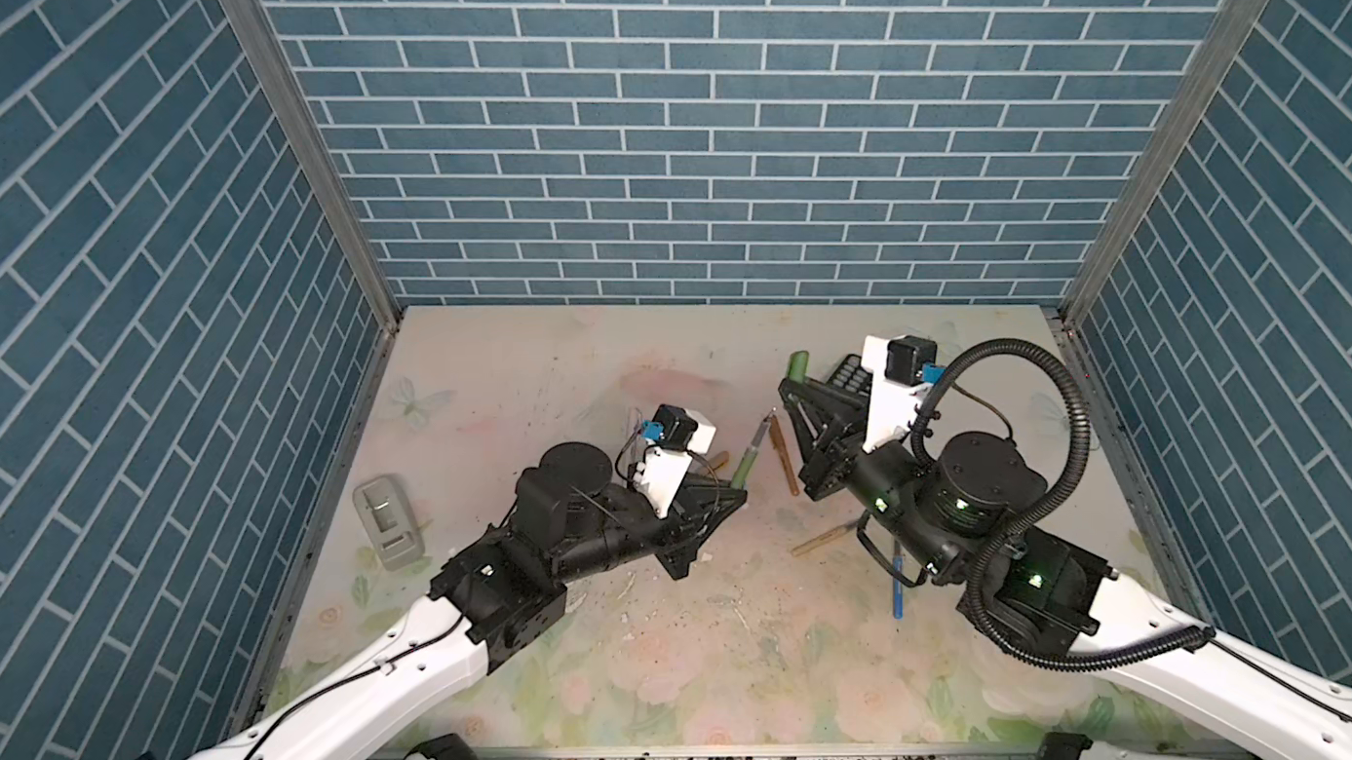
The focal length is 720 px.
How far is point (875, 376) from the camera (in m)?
0.55
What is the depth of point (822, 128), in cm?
100.5
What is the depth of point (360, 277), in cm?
118.0
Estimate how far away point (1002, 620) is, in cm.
49.6
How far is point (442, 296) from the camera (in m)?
1.26
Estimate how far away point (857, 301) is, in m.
1.26
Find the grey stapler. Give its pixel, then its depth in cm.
(383, 504), 96.9 cm
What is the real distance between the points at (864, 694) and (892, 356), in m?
0.49
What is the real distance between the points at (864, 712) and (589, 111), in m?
0.84
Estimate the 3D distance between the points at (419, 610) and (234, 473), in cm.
50.0
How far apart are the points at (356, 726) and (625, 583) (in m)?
0.49
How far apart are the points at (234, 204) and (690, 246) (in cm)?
62.3
